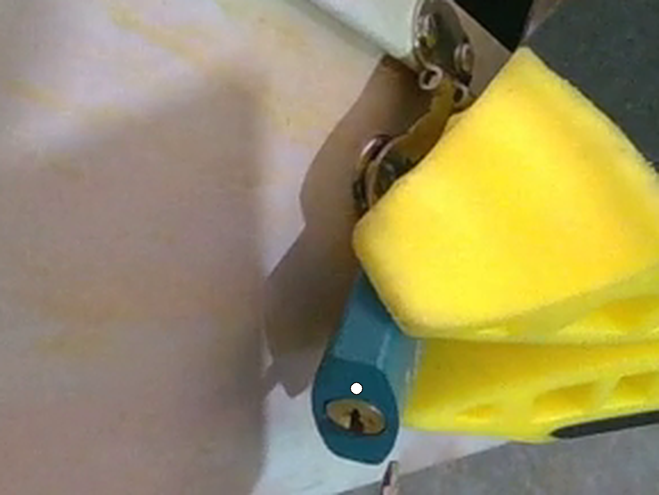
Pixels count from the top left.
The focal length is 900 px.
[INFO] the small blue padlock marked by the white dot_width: 1.1 centimetres
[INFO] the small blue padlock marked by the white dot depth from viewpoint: 11.0 centimetres
